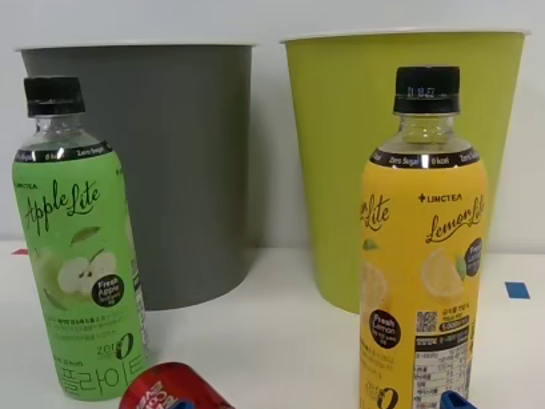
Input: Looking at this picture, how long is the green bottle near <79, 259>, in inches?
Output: around 8.0 in
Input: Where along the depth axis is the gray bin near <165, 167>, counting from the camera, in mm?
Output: 430 mm.
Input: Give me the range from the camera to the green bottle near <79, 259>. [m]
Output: I'd estimate 0.305 m.
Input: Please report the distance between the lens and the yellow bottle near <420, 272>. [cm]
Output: Roughly 25.2 cm from the viewpoint.
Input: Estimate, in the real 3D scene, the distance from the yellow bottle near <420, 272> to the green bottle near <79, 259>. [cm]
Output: About 19.7 cm.
